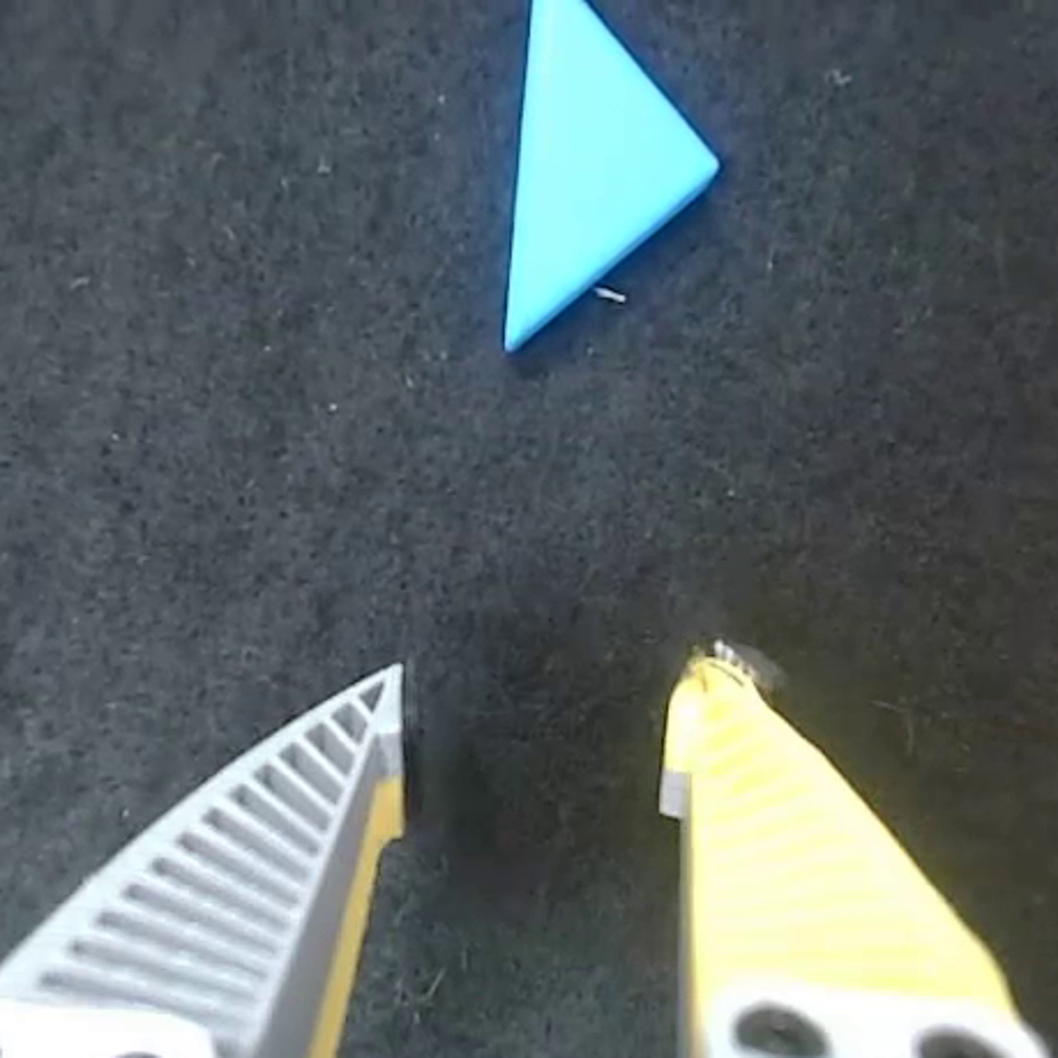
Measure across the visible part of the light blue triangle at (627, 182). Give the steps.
Actual span ≈ 2.4 cm
Edge pixels: (517, 173), (705, 190)
Span in pixels = √((705 − 517)² + (190 − 173)²) = 189 px
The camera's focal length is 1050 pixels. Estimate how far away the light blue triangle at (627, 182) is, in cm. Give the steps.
Distance from the camera = focal length × actual span ÷ span in pixels = 1050 × 2.4 ÷ 189 = 13.3 cm
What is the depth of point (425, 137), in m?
0.141
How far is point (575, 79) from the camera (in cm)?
13.3
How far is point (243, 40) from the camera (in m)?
0.141
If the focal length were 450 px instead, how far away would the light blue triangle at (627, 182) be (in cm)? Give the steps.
Distance from the camera = focal length × actual span ÷ span in pixels = 450 × 2.4 ÷ 189 = 5.7 cm
